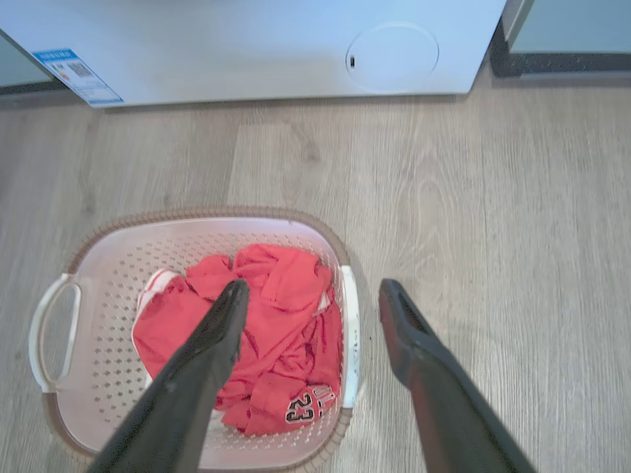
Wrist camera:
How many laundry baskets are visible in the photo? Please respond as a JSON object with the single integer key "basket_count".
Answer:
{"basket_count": 1}
From where this photo was taken, how far away is the surface at (359,195) in millimetres? No need to be exact.
Answer:
456 millimetres
Please compute the straight-line distance between the surface at (436,55) and the basket near (119,263). Report lengths in millimetres. No need to be exact.
Answer:
434 millimetres
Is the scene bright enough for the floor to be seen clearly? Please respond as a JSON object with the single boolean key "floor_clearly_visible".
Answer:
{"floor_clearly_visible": true}
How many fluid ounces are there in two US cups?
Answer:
16 US fluid ounces.
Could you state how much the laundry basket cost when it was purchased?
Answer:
The purchase price of the basket cannot be determined from the photo.
At what distance from the camera does the surface at (566,356) appear in millimetres? No need to be exact.
Answer:
373 millimetres
